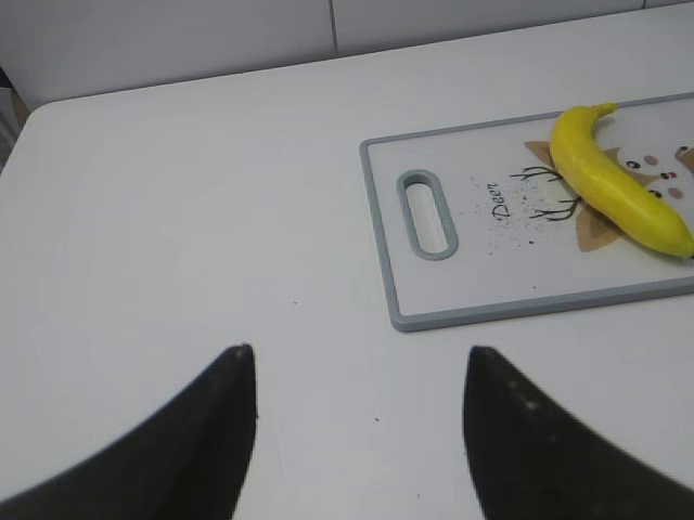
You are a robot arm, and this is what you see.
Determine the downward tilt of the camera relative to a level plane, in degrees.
50 deg
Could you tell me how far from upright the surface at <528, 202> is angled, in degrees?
89 deg
